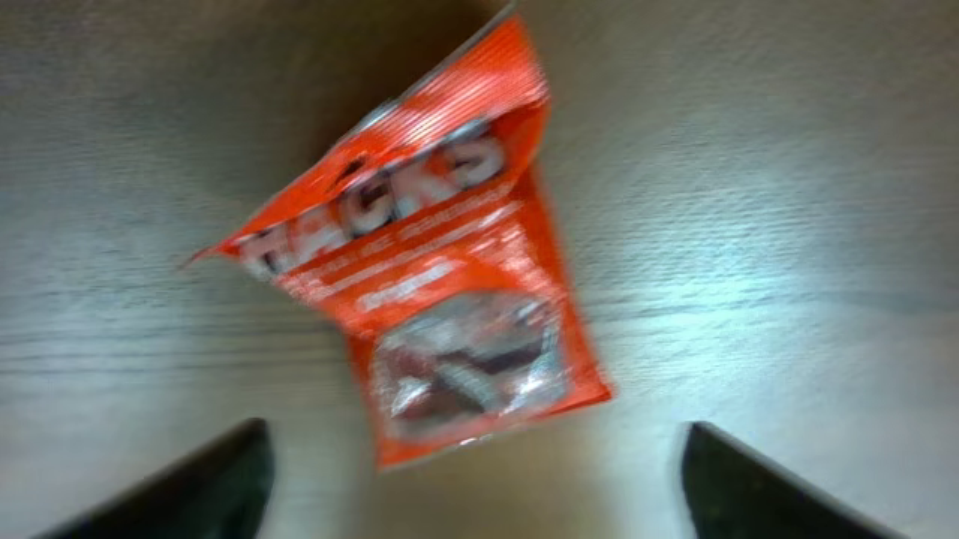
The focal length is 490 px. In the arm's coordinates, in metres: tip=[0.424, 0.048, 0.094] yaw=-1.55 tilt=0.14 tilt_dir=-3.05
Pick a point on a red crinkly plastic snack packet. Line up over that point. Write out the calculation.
Red crinkly plastic snack packet: at (405, 240)
Where the gripper would land: (474, 214)
Gap right in the picture ≈ -0.021 m
Gap up in the picture ≈ 0.008 m (as if seen from straight overhead; perspective puts the point's pixel below the landing spot)
Picture right, in the arm's axes = (cos(yaw), sin(yaw)) = (cos(-1.55), sin(-1.55)) = (0.021, -1.000)
Picture up, in the arm's axes = (-sin(yaw), cos(yaw)) = (1.000, 0.021)
Move = gap right × picture right + gap up × picture up = -0.021 × (0.021, -1.000) + 0.008 × (1.000, 0.021) = (0.008, 0.021) m
Goal = tip + move = (0.424, 0.048) + (0.008, 0.021) = (0.432, 0.069) m
Length of the move = √(0.008² + 0.021²) = 0.022 m
Lined up before the move (within 0.02 m)? 0.022 ≥ 0.02, so no
